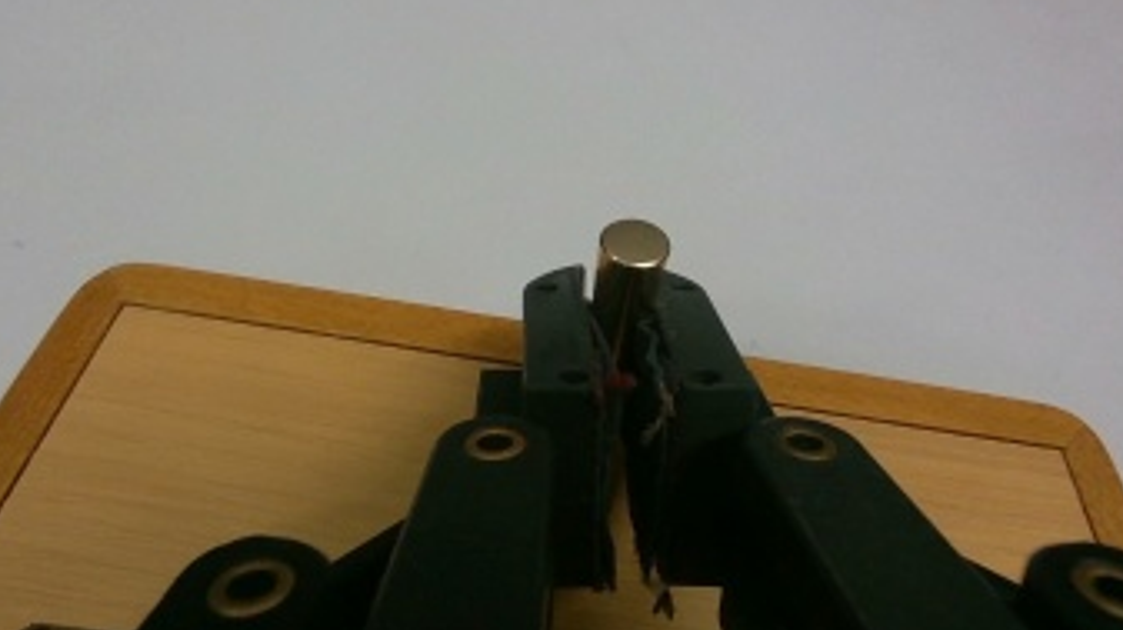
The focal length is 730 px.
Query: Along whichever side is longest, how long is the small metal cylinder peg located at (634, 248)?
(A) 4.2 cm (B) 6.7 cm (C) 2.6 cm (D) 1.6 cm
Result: (D)
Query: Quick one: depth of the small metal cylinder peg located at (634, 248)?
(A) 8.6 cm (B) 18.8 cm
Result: (A)
